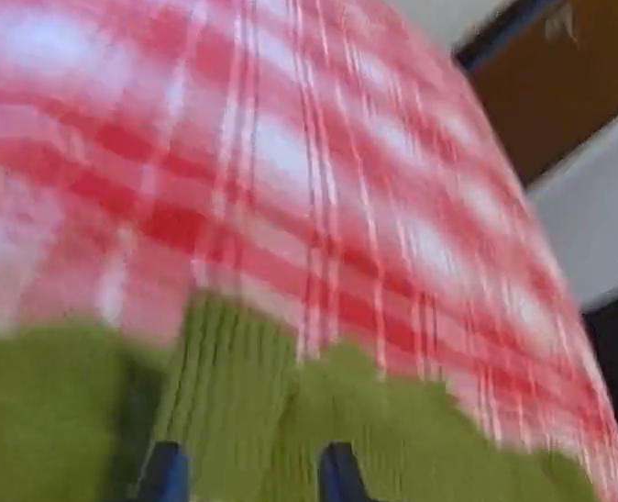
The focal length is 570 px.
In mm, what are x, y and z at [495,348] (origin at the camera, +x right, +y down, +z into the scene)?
(160, 79, 455)

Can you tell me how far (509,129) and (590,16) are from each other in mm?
689

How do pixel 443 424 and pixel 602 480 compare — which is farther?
pixel 602 480

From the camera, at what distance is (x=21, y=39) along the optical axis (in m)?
0.280

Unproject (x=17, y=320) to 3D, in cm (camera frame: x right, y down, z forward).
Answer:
(-10.5, 2.3, 18.2)

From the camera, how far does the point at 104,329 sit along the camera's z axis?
192 mm

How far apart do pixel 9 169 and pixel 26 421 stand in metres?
0.120

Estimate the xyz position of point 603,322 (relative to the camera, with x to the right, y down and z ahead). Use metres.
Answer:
(1.180, 0.251, 2.003)

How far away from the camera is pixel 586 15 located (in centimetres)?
203.5

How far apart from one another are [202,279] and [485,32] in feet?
7.660

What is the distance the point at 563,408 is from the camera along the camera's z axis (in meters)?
0.490

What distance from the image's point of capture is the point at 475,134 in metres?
0.858

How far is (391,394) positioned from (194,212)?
142 mm

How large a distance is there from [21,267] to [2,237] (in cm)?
1.6

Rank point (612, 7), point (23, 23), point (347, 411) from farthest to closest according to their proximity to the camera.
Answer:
point (612, 7) > point (23, 23) > point (347, 411)

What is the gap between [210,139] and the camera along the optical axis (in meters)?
0.333

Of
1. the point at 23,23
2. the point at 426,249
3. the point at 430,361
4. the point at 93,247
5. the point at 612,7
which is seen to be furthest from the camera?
the point at 612,7

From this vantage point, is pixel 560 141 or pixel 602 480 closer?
pixel 602 480

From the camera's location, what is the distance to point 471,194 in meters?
0.662

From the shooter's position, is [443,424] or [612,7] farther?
[612,7]

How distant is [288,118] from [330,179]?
60mm

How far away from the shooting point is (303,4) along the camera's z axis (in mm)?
705

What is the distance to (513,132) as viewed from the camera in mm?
2514
